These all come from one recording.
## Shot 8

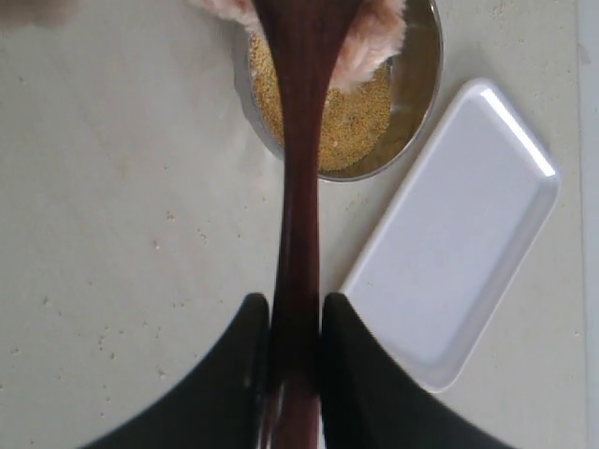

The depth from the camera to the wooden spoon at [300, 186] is 0.107 m.
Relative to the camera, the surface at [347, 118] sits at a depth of 0.299 m.
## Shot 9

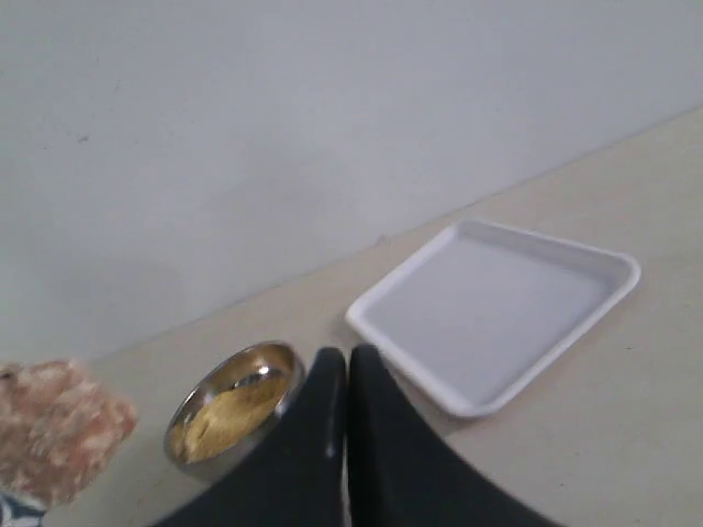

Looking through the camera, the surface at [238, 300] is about 0.836 m away.
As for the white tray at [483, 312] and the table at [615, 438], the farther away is the white tray.
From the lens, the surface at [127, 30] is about 0.636 m away.
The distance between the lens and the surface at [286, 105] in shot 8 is 0.110 m.
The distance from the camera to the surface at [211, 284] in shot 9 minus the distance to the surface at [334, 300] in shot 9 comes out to 0.153 m.
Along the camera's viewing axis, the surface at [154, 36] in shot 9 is 0.635 m out.
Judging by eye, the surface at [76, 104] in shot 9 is 0.698 m from the camera.
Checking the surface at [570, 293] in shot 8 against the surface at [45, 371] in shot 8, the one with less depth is the surface at [45, 371] in shot 8.
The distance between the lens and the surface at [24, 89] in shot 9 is 0.696 m.
